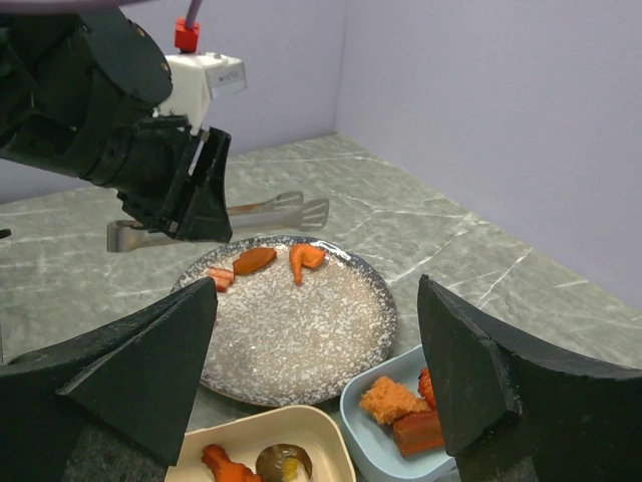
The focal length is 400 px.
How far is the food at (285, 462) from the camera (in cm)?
34.2
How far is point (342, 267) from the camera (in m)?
0.56
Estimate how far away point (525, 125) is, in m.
0.61
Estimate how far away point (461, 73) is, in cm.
67.1
